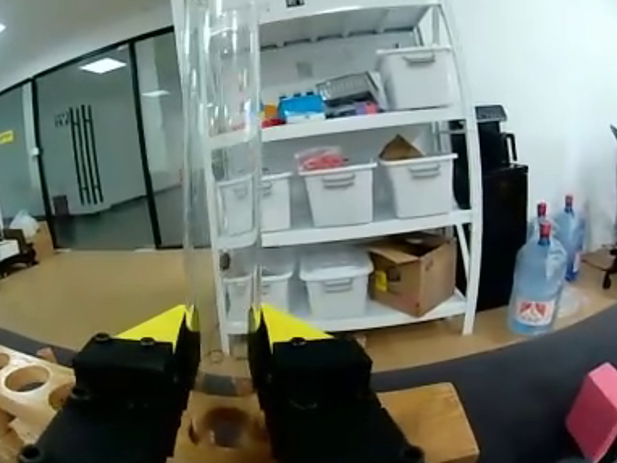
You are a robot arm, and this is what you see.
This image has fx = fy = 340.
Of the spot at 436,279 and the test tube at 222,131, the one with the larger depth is the spot at 436,279.
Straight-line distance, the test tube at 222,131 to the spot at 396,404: 0.10 m.
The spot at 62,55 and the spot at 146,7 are 1.22 m apart.
